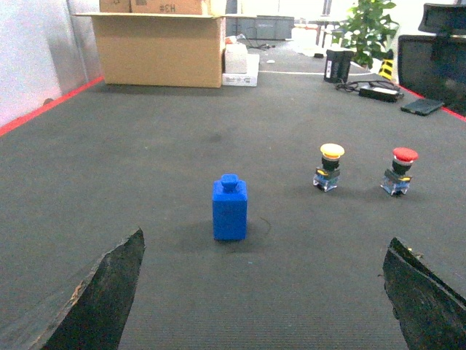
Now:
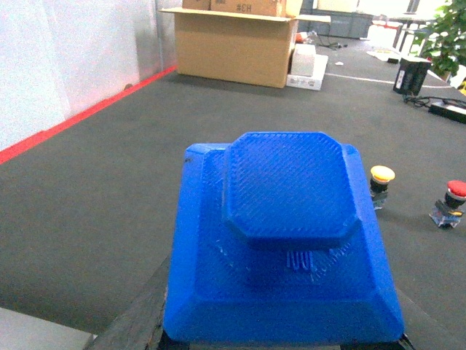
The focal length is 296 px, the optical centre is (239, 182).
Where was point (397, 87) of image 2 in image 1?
[328, 77]
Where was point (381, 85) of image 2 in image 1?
[313, 77]
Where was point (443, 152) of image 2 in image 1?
[379, 128]
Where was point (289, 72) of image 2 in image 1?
[223, 71]
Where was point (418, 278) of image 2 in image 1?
[384, 247]
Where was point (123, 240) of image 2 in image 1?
[55, 267]
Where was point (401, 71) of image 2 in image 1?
[328, 62]
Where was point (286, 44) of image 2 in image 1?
[216, 42]
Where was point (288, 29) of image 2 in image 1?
[216, 26]
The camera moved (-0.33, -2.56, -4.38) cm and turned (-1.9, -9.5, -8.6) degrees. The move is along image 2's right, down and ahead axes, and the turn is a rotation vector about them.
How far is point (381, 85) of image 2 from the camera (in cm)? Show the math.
In image 1: (313, 77)
Lens distortion: small
Corrected for the turn = (313, 77) rotated by (1.9, 9.5, 8.6) degrees = (386, 76)
Parallax in y = 76 - 85 = -9 px, too small to triangulate
Depth: about 133.6 cm
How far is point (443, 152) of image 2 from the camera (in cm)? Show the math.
In image 1: (379, 128)
Lens distortion: small
Corrected for the turn = (379, 128) rotated by (1.9, 9.5, 8.6) degrees = (454, 140)
Parallax in y = 140 - 152 = -12 px
Pixels from centre = 140 - 182 = -42 px
Depth = (focal length * move down - pixels from centre * move ahead) / parallax = (296 * (-2.56) - (-42) * (-4.38)) / (-12) = (-757.76 - 183.96) / (-12) = -941.72 / (-12) = 78.5 cm
